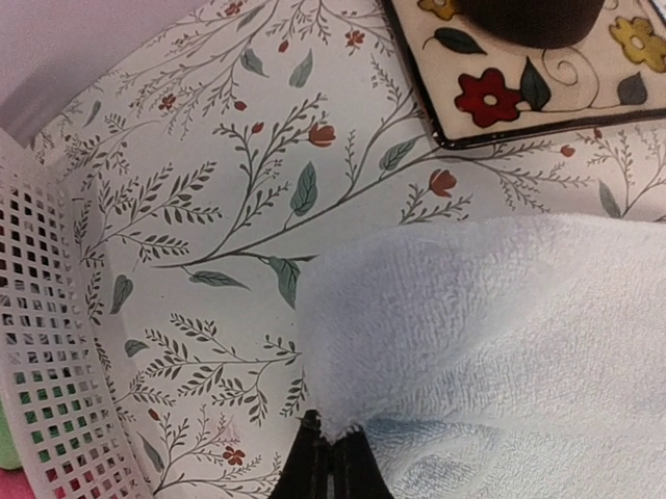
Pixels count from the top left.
Q1. Quick one: the spot at pixel 47,218 nearer the lens than the spot at pixel 359,319? True or false?
A1. False

Q2. Quick one: the spot at pixel 83,255 nearer the lens than the spot at pixel 252,234? True or false?
A2. False

Q3. Quick one: the spot at pixel 218,211 nearer the lens than the spot at pixel 117,116? True or false?
A3. True

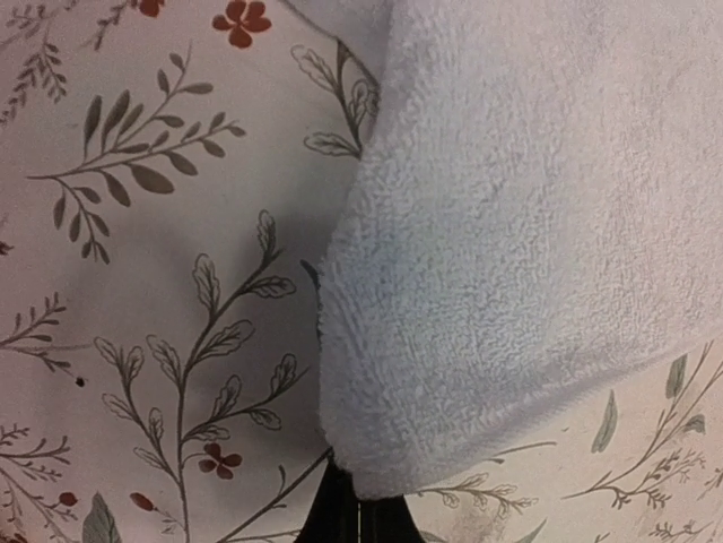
Q4. Quick one: the spot at pixel 138,80 nearer the lens than the spot at pixel 643,16? True or false?
A4. True

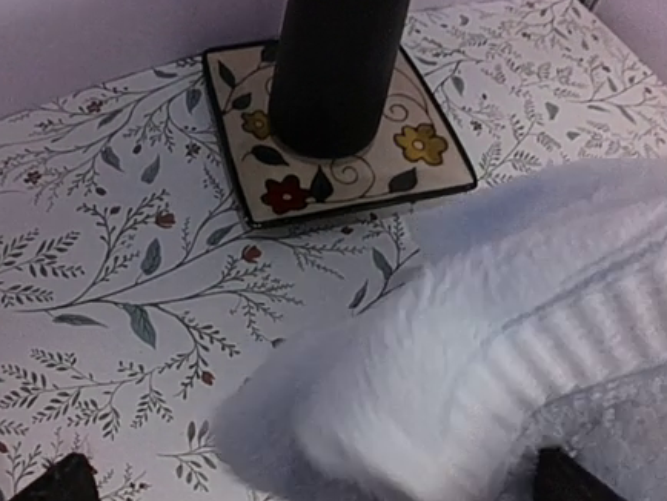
Q5. Quick one: the spot at pixel 495,301 nearer the lens than the spot at pixel 140,159? True or false?
A5. True

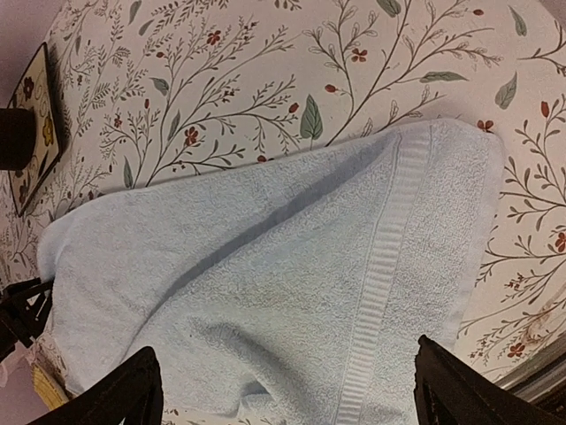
Q6. Quick one: the spot at pixel 405,315 nearer the lens than the spot at pixel 202,87? True or false?
A6. True

